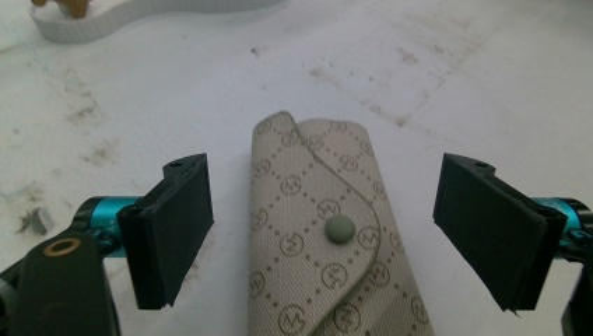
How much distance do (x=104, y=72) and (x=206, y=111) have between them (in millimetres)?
83

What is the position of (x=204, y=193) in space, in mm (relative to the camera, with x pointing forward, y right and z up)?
(98, -30, -8)

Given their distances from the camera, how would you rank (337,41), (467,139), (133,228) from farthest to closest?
1. (337,41)
2. (467,139)
3. (133,228)

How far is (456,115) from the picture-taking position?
0.196 meters

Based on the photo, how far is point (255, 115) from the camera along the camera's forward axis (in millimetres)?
187

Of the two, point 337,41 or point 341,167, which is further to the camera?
point 337,41

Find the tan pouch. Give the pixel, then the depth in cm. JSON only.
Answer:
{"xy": [329, 237], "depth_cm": 10.6}

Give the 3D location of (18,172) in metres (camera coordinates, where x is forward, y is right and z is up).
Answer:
(0.152, -0.141, -0.002)

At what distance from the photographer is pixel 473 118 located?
0.196m

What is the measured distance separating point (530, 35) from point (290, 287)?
313 mm

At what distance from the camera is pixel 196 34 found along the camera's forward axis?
24.0 cm

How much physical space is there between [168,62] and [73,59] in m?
0.066

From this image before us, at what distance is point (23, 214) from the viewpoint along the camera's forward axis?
13.9 cm

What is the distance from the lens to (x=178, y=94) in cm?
19.5

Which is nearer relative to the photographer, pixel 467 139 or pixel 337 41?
pixel 467 139

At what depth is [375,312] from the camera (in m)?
0.097

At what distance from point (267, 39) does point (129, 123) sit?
12.4 cm

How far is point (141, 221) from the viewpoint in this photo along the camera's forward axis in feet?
0.213
